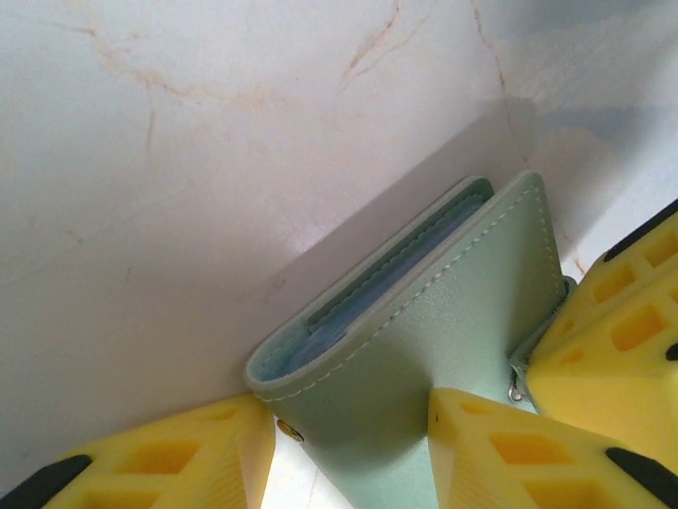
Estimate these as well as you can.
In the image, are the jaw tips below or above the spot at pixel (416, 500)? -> above
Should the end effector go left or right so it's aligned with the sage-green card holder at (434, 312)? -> right
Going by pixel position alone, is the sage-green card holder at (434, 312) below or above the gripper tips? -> above
